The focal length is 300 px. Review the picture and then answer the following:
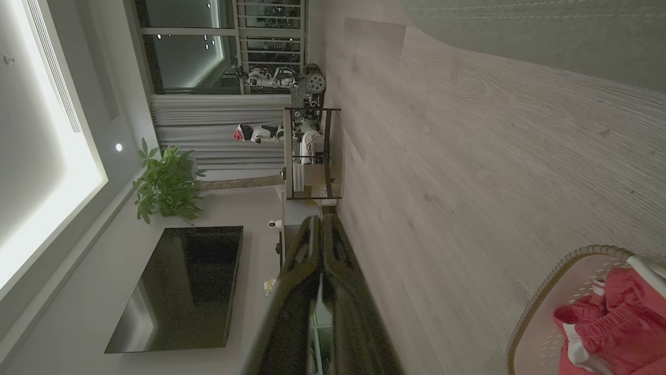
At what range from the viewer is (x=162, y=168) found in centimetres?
341.2

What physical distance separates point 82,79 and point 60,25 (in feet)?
1.773

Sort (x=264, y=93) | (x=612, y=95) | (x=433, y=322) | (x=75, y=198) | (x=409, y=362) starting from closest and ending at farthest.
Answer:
(x=612, y=95) < (x=433, y=322) < (x=409, y=362) < (x=75, y=198) < (x=264, y=93)

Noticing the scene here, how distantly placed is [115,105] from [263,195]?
215.4 cm

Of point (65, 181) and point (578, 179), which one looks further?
point (65, 181)

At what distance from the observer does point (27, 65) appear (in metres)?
2.552

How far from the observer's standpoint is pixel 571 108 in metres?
0.527

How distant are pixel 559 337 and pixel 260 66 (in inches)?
154.67

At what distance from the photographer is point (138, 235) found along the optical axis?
10.093 feet

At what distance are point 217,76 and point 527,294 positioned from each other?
409.3 cm

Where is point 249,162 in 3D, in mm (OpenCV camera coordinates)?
(-1109, -326, 4029)

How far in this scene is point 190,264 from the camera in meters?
2.643

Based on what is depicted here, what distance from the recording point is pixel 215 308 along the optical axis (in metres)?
2.272

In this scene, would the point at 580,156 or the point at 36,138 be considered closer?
the point at 580,156

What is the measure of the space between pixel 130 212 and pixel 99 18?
2.169m

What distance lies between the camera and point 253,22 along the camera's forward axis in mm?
3574

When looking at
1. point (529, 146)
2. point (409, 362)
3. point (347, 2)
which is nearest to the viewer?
point (529, 146)

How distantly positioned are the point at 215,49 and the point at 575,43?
4.240 m

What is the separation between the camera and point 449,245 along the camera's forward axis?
95.1 centimetres

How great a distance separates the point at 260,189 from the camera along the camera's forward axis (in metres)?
3.608

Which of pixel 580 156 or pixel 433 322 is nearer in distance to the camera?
pixel 580 156

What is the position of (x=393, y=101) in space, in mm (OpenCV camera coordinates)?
(265, -376, 1344)

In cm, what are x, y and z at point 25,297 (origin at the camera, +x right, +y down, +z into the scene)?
(-247.3, 88.8, 230.6)
